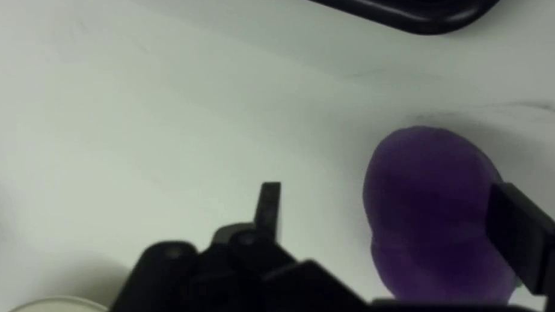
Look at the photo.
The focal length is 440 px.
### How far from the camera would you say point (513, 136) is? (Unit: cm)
Around 21.8 cm.

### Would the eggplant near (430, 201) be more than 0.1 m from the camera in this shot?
yes

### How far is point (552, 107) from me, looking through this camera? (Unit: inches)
Depth: 8.4 in.

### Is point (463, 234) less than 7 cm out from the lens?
no

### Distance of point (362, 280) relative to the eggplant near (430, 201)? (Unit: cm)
It comes to 8.7 cm.

